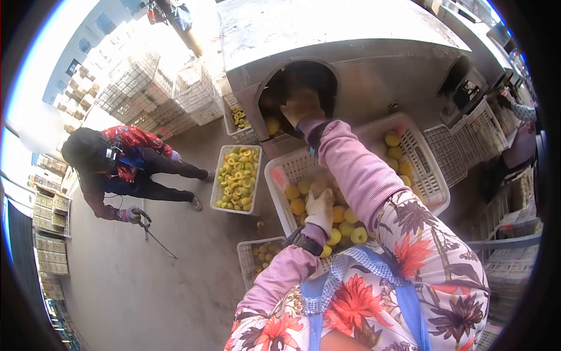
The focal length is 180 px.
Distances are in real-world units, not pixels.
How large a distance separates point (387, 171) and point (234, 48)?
353 millimetres

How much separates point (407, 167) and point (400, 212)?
0.461m

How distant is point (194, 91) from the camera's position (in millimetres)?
1449

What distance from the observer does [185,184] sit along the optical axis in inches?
68.00

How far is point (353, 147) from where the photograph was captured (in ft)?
0.937

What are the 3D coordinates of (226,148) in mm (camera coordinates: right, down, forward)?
(-398, -235, 1441)

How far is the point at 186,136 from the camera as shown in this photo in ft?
6.490

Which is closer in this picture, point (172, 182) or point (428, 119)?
point (428, 119)

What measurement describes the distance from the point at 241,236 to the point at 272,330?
1.306 meters

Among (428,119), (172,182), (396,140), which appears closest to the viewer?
(396,140)

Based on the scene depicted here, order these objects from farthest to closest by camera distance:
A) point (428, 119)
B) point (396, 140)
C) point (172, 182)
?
point (172, 182)
point (428, 119)
point (396, 140)

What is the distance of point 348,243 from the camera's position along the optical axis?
560 millimetres

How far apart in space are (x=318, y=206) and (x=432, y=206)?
459 mm

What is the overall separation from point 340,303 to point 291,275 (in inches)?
5.08

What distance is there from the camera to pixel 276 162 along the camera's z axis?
0.499 metres

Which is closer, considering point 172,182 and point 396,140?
point 396,140

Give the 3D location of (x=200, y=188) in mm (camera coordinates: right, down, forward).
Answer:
(-724, 108, 1655)

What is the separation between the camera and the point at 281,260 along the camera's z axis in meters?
0.325

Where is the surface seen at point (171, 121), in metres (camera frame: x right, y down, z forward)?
(-1.176, -0.634, 1.755)

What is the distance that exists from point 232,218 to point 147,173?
0.799 m

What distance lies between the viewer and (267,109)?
44.4 cm

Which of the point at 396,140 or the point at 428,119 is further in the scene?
the point at 428,119

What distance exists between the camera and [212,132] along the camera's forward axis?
189.6cm
